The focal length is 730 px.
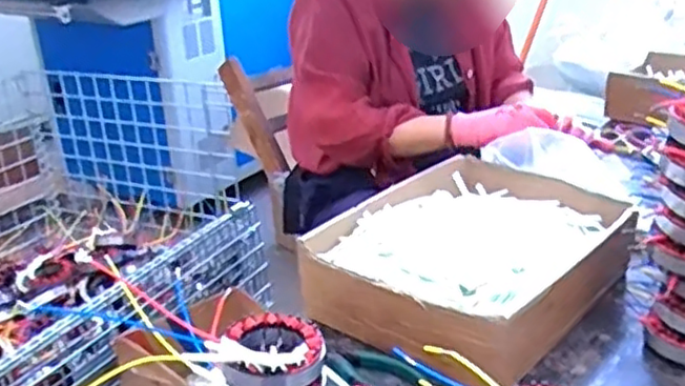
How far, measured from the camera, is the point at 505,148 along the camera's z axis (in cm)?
91.7

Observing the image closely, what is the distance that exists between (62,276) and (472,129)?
83.9cm

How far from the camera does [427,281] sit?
0.68 meters

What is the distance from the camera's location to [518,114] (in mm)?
1057

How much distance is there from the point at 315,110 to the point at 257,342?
1.888ft

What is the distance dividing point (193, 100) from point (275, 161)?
0.21 meters

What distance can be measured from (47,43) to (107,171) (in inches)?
28.32

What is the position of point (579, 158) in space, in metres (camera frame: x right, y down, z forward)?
(0.302, -0.044, 0.918)

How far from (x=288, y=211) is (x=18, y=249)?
741 mm

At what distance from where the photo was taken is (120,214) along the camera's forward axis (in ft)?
5.64

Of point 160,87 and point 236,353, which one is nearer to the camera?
point 236,353

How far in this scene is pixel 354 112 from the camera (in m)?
1.12

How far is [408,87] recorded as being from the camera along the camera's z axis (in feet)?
3.77

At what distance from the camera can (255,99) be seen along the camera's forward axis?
4.556ft

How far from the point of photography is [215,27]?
2.10m

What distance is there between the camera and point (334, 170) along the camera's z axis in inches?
47.16

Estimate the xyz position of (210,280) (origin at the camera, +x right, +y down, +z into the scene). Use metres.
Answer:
(-0.260, 0.172, 1.451)

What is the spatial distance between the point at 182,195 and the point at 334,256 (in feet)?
3.19

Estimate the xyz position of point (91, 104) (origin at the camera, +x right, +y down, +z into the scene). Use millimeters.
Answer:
(-544, -192, 1613)

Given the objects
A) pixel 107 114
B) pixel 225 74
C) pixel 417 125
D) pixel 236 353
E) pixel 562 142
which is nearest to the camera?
pixel 236 353

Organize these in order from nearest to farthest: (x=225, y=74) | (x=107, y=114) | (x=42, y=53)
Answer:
(x=225, y=74)
(x=107, y=114)
(x=42, y=53)

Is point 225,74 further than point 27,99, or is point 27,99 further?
point 27,99

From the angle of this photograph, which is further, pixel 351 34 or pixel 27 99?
pixel 27 99
